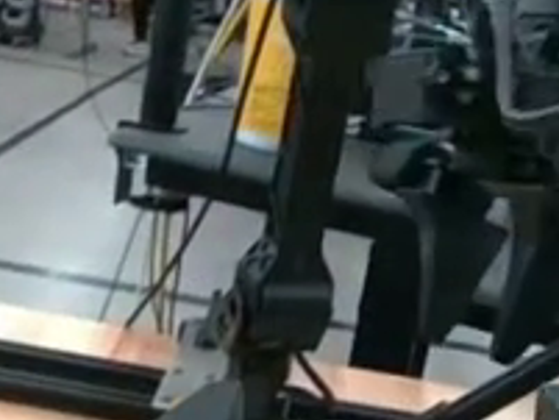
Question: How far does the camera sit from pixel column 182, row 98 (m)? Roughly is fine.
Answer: 1.21 m

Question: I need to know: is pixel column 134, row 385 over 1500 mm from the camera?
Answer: no

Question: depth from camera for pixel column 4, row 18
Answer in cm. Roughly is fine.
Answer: 563 cm

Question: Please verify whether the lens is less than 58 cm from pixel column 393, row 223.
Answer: no

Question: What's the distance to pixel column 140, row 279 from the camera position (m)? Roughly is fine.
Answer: 3.17 m

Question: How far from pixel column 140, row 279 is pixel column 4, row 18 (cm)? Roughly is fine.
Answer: 308 cm

